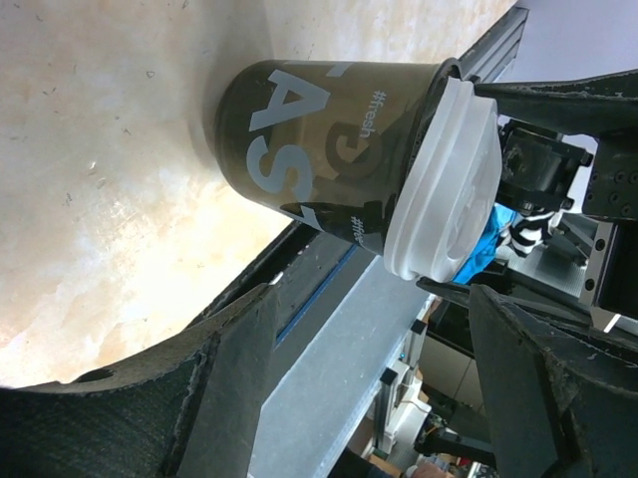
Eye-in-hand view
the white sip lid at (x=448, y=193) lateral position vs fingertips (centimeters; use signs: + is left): -2.5
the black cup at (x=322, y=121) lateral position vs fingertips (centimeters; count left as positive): +1.8
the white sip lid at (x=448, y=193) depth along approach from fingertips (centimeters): 2.1
